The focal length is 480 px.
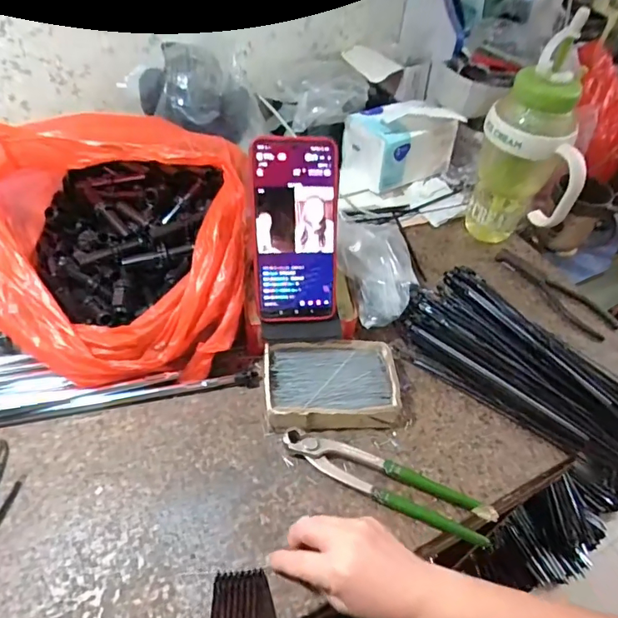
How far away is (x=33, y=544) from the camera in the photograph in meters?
0.375

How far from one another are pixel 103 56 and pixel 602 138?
0.736 meters

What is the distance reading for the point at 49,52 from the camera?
0.627 m

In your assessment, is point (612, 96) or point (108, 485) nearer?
point (108, 485)

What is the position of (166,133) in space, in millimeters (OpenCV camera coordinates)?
(-144, -175, 521)

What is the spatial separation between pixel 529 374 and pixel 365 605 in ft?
0.975

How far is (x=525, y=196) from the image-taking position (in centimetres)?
66.8

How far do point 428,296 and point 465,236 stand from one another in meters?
0.192

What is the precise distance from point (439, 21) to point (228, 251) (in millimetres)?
550

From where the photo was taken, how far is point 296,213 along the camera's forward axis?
1.467 feet

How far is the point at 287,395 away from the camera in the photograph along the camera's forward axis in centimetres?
45.3

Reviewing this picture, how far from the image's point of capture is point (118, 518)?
0.391 metres

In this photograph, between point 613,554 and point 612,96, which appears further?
point 613,554

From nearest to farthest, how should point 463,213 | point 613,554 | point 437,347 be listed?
point 437,347 → point 463,213 → point 613,554

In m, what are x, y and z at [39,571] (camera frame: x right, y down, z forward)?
(-0.207, 0.203, 0.360)

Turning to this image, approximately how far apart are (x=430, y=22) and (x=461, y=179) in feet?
0.797

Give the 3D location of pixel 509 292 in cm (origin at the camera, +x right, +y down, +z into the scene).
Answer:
(27.5, -2.0, 64.3)

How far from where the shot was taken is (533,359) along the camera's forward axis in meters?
0.496

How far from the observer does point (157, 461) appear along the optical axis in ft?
1.403

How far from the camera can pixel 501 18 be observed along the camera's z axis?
754mm

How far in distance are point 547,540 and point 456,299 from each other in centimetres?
78.6

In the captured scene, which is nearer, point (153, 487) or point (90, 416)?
point (153, 487)

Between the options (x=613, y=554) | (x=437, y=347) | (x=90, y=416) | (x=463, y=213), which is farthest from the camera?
(x=613, y=554)
